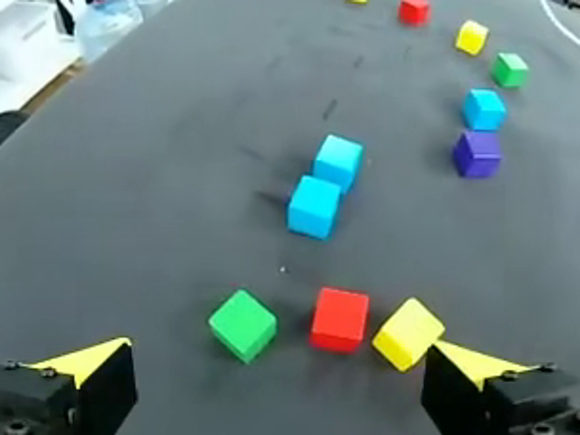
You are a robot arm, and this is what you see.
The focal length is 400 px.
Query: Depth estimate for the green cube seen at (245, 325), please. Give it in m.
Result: 0.230
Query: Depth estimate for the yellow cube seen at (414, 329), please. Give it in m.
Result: 0.225
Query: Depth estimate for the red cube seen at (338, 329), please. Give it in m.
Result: 0.228
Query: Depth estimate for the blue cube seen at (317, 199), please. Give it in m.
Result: 0.284
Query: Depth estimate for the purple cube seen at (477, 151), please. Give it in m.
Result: 0.311
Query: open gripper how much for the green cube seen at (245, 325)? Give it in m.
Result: 0.035
